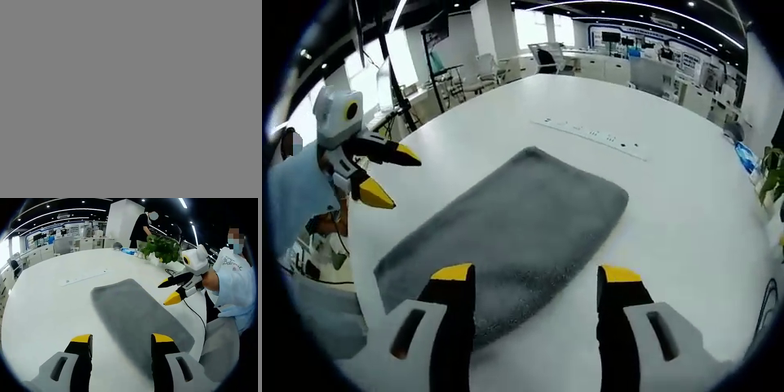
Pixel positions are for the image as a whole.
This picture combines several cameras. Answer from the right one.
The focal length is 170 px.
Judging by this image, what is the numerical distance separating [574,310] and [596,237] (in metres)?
0.084

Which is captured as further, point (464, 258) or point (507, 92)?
point (507, 92)

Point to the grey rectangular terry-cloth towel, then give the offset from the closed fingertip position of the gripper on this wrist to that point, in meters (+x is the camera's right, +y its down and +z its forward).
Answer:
[506, 229], offset (-0.039, -0.008, 0.078)

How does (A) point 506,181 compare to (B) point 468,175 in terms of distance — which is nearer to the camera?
(A) point 506,181

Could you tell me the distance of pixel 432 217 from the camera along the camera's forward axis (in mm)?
237

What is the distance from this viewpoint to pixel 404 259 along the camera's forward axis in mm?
183

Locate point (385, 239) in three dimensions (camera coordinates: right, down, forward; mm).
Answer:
(-263, 90, 221)

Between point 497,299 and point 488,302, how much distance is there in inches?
0.42

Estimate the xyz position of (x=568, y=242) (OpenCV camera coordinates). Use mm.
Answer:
(41, 57, 177)

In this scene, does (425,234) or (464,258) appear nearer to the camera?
(464,258)

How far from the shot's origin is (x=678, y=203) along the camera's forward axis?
201mm

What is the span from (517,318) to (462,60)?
4.965 m

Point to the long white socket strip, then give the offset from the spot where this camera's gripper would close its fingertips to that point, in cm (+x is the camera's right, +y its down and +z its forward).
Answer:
[588, 135], offset (11.5, -17.4, 21.8)

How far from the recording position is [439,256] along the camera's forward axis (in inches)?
7.57

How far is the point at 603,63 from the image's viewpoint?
72.57 inches

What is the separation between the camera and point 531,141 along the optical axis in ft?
1.149

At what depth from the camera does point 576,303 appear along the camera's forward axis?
145 millimetres

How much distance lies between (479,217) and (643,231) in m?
0.221

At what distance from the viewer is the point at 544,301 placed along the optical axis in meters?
0.142
